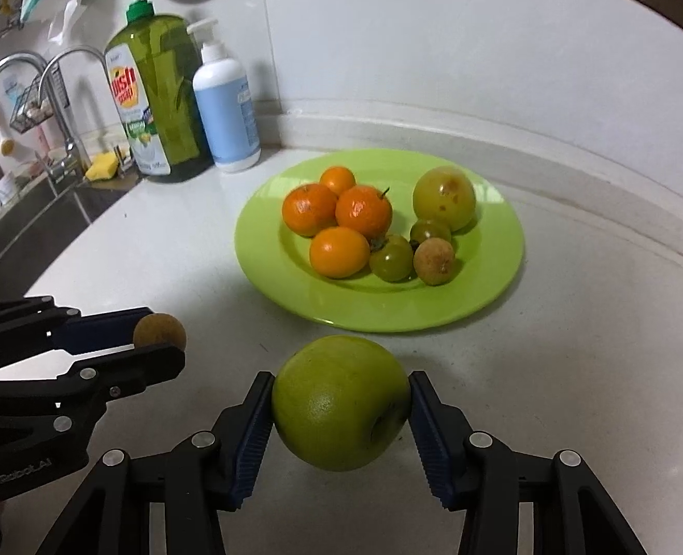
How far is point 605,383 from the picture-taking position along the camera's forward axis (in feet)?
0.46

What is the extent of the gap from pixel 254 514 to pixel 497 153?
351mm

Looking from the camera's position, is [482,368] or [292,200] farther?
[292,200]

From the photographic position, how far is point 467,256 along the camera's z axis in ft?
0.69

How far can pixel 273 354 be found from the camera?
7.01 inches

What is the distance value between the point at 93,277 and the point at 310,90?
0.31 metres

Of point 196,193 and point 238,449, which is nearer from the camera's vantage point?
point 238,449

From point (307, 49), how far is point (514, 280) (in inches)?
12.47

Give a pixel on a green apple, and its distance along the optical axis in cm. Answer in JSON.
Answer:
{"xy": [340, 401], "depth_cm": 8.7}

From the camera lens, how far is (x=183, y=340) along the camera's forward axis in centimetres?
13.7

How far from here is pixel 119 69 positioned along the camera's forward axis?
0.777 ft

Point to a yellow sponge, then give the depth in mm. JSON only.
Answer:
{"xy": [100, 166], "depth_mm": 455}

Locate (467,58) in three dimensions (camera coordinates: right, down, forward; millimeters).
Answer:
(120, -213, 237)

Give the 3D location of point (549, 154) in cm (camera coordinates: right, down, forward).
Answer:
(20.9, -12.7, 25.6)

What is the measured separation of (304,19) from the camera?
0.867ft

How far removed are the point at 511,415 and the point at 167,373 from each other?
0.564 feet

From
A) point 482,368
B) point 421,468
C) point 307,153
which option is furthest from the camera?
point 307,153

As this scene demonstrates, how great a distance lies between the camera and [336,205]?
0.744 ft

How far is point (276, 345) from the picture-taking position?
182mm
